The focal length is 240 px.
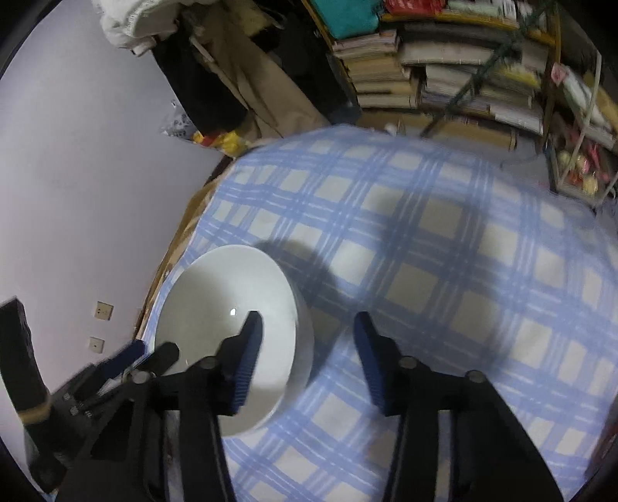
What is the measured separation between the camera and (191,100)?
598mm

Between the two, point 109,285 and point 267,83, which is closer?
point 267,83

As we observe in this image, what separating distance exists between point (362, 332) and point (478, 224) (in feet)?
0.400

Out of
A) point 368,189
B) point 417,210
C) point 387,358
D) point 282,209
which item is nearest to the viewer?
point 387,358

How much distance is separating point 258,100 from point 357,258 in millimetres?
795

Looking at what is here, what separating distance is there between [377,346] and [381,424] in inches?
3.38

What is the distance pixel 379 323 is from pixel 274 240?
12.0 cm

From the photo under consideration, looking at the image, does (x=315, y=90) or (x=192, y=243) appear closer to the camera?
(x=192, y=243)

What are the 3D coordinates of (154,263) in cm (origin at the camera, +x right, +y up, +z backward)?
(-72.0, -3.5, -94.5)

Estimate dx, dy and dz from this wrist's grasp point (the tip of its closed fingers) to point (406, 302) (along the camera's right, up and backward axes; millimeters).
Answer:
(65, 5, -20)

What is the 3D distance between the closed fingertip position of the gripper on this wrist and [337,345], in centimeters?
4.6

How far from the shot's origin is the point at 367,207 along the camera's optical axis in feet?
0.612

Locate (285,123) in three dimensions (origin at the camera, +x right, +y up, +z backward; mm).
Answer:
(-86, 505, -803)

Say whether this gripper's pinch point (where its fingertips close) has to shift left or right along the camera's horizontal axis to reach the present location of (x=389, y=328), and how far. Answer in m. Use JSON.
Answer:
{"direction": "right", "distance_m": 0.054}

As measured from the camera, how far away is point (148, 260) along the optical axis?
91.7cm

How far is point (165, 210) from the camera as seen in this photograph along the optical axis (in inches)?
35.68

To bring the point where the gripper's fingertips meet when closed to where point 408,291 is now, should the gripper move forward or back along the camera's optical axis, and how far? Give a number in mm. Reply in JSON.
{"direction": "forward", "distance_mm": 21}

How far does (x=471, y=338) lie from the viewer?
12.0 centimetres

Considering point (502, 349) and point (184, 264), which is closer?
point (502, 349)

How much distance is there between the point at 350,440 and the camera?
0.127m

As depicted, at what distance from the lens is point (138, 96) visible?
588 millimetres

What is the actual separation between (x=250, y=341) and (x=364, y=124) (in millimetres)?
807

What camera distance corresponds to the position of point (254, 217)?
242 millimetres

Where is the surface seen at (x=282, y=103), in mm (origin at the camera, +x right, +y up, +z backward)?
(-91, 538, -714)

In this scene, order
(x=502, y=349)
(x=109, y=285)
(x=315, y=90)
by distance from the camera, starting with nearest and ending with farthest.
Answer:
(x=502, y=349), (x=315, y=90), (x=109, y=285)

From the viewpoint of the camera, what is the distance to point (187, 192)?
0.959 m

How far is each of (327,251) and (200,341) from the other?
0.136m
